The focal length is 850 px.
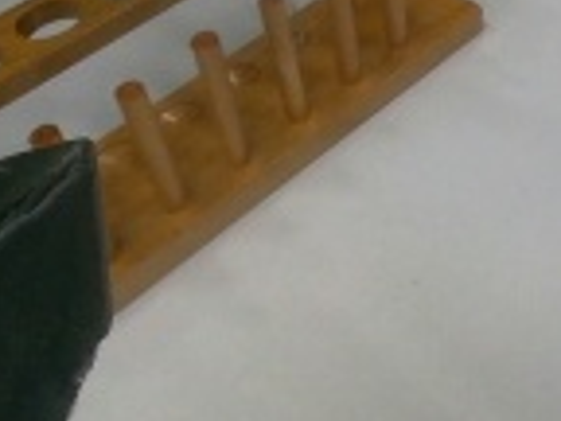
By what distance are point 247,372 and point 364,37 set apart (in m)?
0.160

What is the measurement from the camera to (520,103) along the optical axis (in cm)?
34.6

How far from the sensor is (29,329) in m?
0.079

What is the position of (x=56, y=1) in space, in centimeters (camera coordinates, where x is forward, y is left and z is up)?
(30.4, 7.6, 7.2)

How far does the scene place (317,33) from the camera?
381 millimetres

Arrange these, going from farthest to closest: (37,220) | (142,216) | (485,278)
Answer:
(142,216)
(485,278)
(37,220)

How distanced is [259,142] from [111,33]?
0.246 ft

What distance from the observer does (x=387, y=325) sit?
289mm

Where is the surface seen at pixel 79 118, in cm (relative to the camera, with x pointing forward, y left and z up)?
(39.6, 8.7, 4.2)

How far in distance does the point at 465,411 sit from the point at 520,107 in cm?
14.0

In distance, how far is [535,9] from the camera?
38.7cm

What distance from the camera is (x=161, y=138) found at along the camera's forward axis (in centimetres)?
29.8

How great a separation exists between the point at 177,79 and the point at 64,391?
32.6 centimetres

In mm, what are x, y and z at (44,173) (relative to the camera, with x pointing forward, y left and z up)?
(84, 21, 4)

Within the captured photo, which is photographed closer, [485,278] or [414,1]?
[485,278]

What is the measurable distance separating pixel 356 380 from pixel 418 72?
0.146 metres

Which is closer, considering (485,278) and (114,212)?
(485,278)

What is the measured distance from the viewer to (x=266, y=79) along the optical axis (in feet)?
1.198

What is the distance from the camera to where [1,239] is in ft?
0.246

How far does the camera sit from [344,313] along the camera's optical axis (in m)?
0.296

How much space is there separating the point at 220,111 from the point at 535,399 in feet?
0.481

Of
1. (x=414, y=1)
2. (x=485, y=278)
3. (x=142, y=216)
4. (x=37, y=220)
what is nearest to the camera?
(x=37, y=220)
